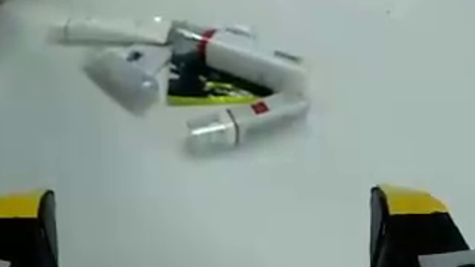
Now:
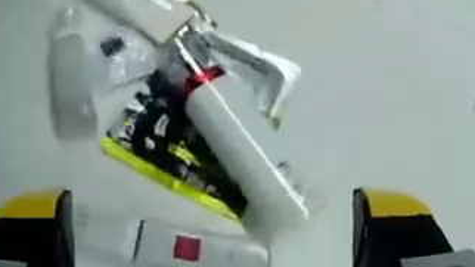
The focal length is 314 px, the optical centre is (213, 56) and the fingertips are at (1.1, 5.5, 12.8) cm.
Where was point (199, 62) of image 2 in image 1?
[198, 33]
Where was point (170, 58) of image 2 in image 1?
[176, 46]
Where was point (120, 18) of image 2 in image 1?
[125, 42]
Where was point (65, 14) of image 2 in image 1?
[90, 51]
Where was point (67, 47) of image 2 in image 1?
[111, 60]
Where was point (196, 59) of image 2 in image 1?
[195, 32]
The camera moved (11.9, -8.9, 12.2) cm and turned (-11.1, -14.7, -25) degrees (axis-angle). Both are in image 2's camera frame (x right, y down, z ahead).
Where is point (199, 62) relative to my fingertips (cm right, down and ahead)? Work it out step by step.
Same point in image 1: (198, 33)
Lens distortion: small
With the camera's turn undone = (198, 33) rotated by (11.1, 14.7, 25) degrees = (304, -16)
Parallax in x = 304 - 199 = 105 px
Pixels from centre = 304 - 213 = 91 px
Depth = (focal length * move right - pixels from centre * move ahead) / parallax = (314 * 11.9 - 91 * 12.2) / 105 = (3736.6 - 1110.2) / 105 = 2626.4 / 105 = 25.0 cm
Right of the camera = (x - centre x) * depth / focal length = (199 - 213) * 25.0 / 314 = -1.1 cm
Down from the camera = (y - centre y) * depth / focal length = (62 - 56) * 25.0 / 314 = 0.5 cm
From the fingertips = (right, down, depth) - fingertips = (-1.1, 0.5, 25.0) - (1.1, 5.5, 12.8) = (-2.2, -5.0, 12.2) cm
Between the fingers? no
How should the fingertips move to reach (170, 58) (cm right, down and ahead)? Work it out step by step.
Same point in image 1: (176, 46)
Lens distortion: small
With the camera's turn undone = (176, 46) rotated by (11.1, 14.7, 25) degrees = (276, -12)
Parallax in x = 276 - 170 = 106 px
Pixels from centre = 276 - 213 = 63 px
Depth = (focal length * move right - pixels from centre * move ahead) / parallax = (314 * 11.9 - 63 * 12.2) / 106 = (3736.6 - 768.6) / 106 = 2968 / 106 = 28.0 cm
Right of the camera = (x - centre x) * depth / focal length = (170 - 213) * 28.0 / 314 = -3.8 cm
Down from the camera = (y - centre y) * depth / focal length = (58 - 56) * 28.0 / 314 = 0.2 cm
From the fingertips = (right, down, depth) - fingertips = (-3.8, 0.2, 28.0) - (1.1, 5.5, 12.8) = (-4.9, -5.3, 15.2) cm
Between the fingers? no
